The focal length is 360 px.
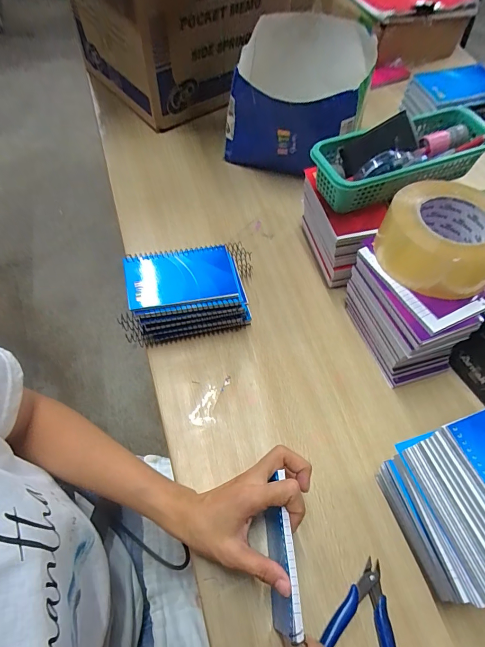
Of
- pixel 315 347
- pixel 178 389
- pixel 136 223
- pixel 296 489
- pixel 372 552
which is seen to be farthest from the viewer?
pixel 136 223

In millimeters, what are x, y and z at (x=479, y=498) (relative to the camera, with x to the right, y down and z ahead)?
(188, 143, 271)

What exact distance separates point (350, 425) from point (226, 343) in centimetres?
18.8

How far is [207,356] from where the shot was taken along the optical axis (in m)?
0.465

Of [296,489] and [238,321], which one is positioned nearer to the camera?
[296,489]

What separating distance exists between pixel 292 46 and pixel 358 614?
0.843 m

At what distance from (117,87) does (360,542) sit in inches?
34.92

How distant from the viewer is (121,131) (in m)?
0.776

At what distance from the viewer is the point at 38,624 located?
181mm

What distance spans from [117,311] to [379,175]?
1.296 metres

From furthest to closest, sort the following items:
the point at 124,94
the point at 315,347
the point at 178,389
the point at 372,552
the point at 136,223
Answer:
the point at 124,94 > the point at 136,223 > the point at 315,347 > the point at 178,389 > the point at 372,552

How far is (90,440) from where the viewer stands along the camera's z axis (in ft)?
1.147

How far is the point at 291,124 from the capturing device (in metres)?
0.609

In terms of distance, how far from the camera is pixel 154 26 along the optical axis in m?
0.645

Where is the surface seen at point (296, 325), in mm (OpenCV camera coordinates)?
(73, 12, 512)

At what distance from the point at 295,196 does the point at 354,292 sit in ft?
0.783

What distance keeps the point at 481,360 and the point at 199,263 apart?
363 millimetres

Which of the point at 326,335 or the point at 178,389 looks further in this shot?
the point at 326,335

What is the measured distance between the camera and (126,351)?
4.862 ft

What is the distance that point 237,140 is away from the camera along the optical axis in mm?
683

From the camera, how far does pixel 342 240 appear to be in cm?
48.0

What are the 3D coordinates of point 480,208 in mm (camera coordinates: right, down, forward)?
(258, -115, 438)

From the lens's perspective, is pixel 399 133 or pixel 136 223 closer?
pixel 399 133
